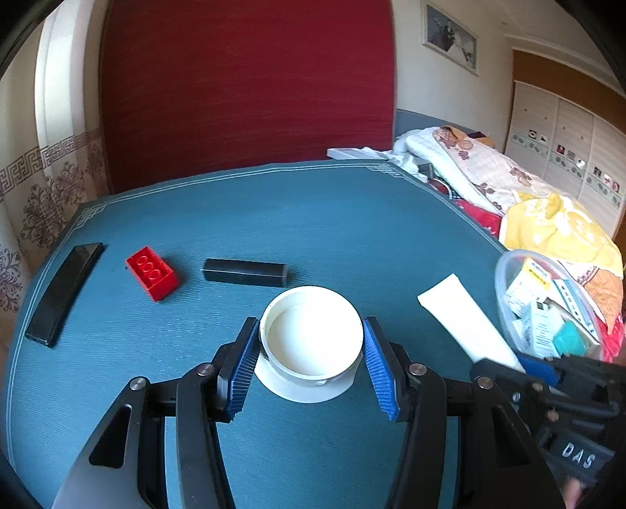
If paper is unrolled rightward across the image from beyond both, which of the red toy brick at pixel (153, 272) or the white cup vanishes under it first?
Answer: the red toy brick
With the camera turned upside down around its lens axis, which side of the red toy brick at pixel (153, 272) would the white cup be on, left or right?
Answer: left
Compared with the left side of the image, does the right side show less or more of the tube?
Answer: more
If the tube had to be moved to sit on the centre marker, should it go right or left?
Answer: left
